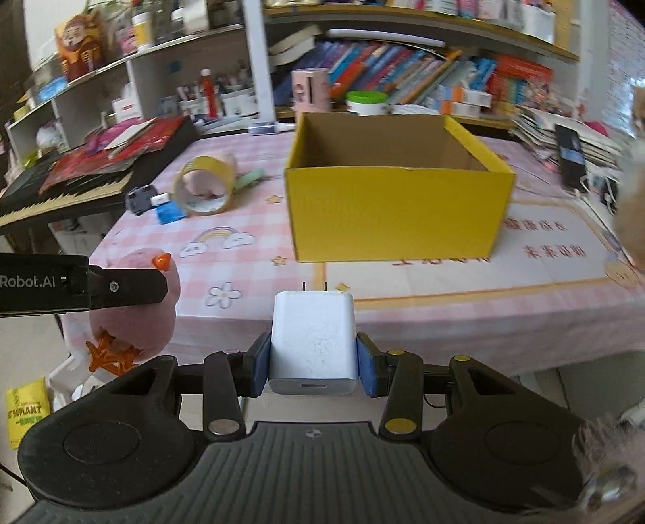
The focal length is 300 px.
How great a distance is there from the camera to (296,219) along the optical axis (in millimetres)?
311

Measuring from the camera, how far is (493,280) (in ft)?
1.018

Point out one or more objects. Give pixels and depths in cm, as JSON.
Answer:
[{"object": "white USB charger", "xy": [312, 343], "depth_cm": 12.0}, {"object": "keyboard", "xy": [61, 193], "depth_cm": 60.6}]

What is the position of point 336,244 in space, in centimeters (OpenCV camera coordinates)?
(2.9, -2.6, 33.1)

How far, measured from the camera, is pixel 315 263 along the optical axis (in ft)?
1.151

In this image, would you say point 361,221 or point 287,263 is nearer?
point 361,221

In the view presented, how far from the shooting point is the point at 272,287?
0.328 meters

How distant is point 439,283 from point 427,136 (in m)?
0.267

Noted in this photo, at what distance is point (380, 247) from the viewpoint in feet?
1.089

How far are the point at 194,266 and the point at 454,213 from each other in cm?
31.4

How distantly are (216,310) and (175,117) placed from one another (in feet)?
2.237

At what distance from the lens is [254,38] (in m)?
0.563

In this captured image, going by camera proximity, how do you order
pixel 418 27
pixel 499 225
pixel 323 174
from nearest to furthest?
pixel 323 174 < pixel 499 225 < pixel 418 27

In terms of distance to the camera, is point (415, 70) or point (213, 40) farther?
point (213, 40)

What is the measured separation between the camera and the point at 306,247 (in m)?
0.337

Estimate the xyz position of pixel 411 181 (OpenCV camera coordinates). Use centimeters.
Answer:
(9.7, -8.3, 27.0)

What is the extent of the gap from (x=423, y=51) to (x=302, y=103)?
38.8 cm

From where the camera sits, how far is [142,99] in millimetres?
734
